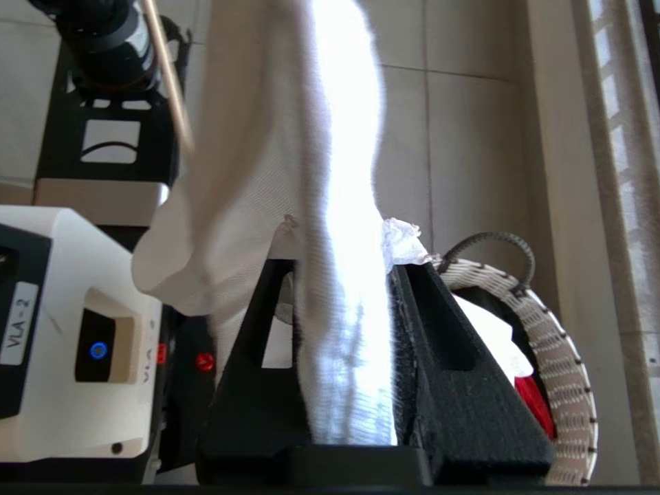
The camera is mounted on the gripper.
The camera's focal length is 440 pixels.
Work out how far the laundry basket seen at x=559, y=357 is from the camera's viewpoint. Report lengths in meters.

The laundry basket seen at x=559, y=357 is at a depth of 0.687 m.

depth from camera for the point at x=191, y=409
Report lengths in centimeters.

The camera sees the point at x=191, y=409 at a depth of 58.0 cm.

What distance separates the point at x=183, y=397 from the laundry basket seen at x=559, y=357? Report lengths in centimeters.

The 3D distance between the point at x=183, y=397 and the laundry basket seen at x=559, y=357 comes to 55.6 cm.

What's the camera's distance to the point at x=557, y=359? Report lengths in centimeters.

The distance from the camera to the point at x=557, y=359 is 68.7 cm.

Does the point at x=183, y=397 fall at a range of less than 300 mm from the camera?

nope

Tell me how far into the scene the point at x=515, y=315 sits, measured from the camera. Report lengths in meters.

The point at x=515, y=315 sits 0.713 m from the camera.

